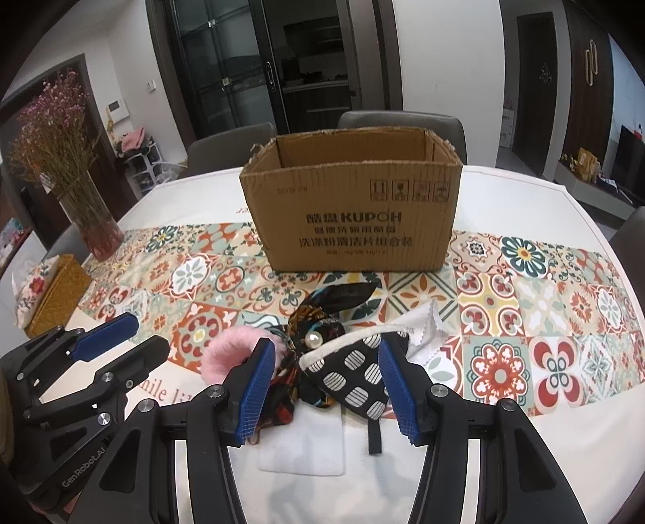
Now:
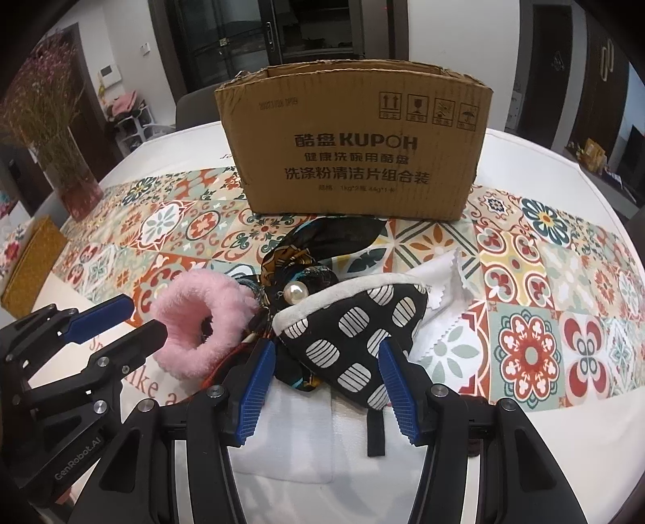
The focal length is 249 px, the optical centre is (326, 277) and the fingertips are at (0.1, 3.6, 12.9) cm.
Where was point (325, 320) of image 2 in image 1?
[336, 359]
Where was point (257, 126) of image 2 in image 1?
[275, 207]
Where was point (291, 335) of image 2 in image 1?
[313, 370]
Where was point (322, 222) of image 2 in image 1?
[331, 287]
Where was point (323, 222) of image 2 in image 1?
[332, 287]
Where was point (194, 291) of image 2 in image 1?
[241, 341]
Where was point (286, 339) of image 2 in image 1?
[309, 373]
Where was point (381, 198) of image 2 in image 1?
[376, 258]
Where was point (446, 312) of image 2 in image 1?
[427, 347]
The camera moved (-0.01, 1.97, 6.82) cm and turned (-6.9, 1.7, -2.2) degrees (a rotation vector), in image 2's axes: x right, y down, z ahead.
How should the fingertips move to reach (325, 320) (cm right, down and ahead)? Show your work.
Same point in image 1: (336, 359)
Lens distortion: small
With the camera's turn undone = (336, 359) rotated by (6.9, -1.7, 2.2) degrees = (326, 327)
Parallax in y = 327 - 320 = 7 px, too small to triangulate
Estimated depth ~ 12.9 cm
Right of the camera = (x - centre x) * depth / focal length = (325 - 326) * 12.9 / 249 = -0.1 cm
Down from the camera = (y - centre y) * depth / focal length = (320 - 277) * 12.9 / 249 = 2.2 cm
Offset = (right, down, depth) - fingertips = (-0.1, 2.2, 12.9) - (0.1, 3.6, 12.9) = (-0.2, -1.4, 0.0) cm
Between the fingers? maybe
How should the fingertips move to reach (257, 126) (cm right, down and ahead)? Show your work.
Same point in image 1: (275, 207)
Lens distortion: too large to triangulate
Estimated depth ~ 17.9 cm
Right of the camera ~ -5.9 cm
Down from the camera ~ -13.0 cm
Offset = (right, down, depth) - fingertips = (-5.9, -13.0, 17.9) - (0.1, 3.6, 12.9) = (-6.0, -16.6, 5.0) cm
Between the fingers? no
